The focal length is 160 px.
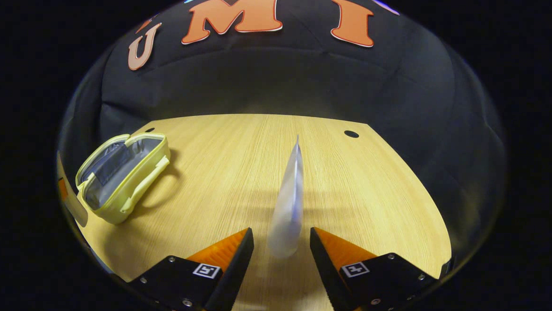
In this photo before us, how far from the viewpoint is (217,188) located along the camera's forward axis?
0.272m

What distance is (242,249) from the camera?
0.321 feet

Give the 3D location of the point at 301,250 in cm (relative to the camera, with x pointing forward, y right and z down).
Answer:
(17.1, 3.6, 15.0)

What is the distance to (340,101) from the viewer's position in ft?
1.700

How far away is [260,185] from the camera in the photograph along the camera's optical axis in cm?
28.2

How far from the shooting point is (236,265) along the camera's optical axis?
0.077 metres

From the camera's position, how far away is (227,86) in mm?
498

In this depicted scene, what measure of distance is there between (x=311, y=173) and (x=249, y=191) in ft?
0.447

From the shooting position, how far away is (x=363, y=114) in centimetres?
54.4

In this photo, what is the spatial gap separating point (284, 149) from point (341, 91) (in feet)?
1.162

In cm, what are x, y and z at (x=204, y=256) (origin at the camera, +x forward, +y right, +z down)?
(8.0, -5.5, 8.5)

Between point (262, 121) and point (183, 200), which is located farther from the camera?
point (262, 121)

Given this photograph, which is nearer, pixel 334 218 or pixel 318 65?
pixel 334 218

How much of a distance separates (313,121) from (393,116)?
39.8cm

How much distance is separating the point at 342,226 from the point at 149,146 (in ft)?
1.730

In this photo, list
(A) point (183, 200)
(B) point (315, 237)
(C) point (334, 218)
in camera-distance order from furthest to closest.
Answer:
(A) point (183, 200) > (C) point (334, 218) > (B) point (315, 237)

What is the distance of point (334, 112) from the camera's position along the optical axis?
1.837ft

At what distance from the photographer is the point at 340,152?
1.236 feet

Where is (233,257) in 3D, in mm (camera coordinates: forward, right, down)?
(84, -32, 84)

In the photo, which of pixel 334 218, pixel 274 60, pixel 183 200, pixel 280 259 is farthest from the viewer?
pixel 274 60

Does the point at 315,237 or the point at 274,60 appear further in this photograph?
the point at 274,60

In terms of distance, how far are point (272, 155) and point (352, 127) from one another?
36.7 cm

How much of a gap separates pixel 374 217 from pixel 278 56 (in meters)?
0.564
